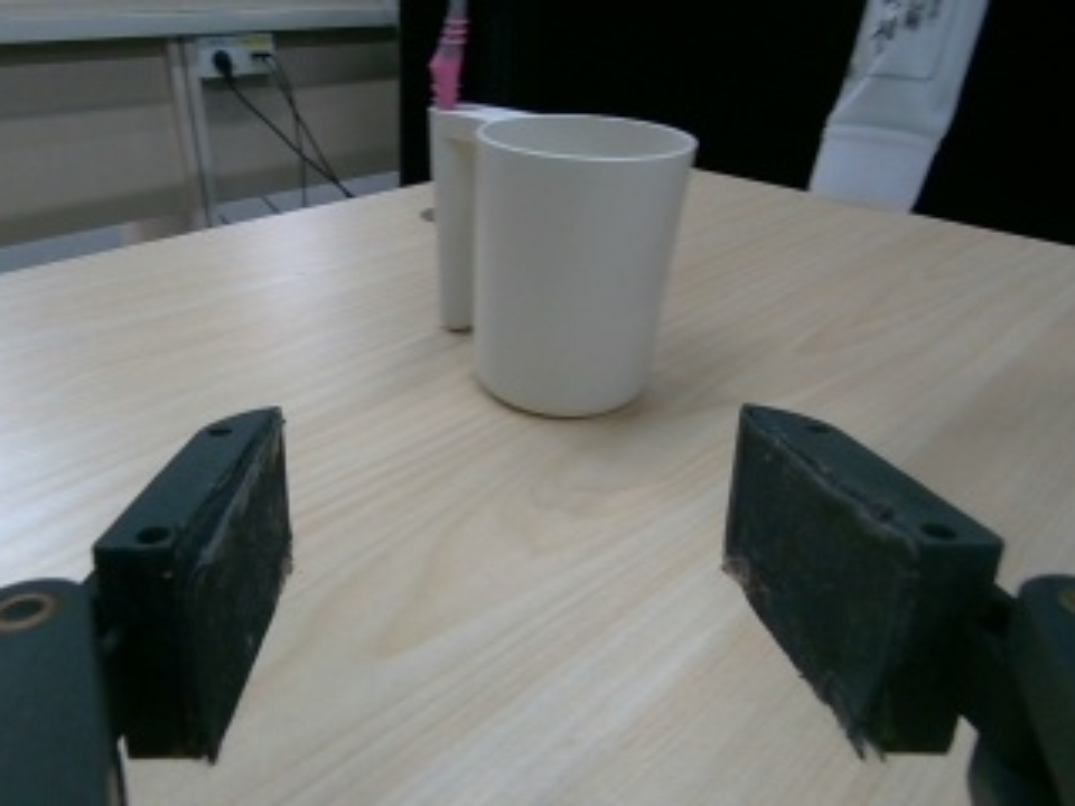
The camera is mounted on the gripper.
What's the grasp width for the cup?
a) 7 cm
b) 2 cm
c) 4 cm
a
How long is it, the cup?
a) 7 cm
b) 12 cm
b
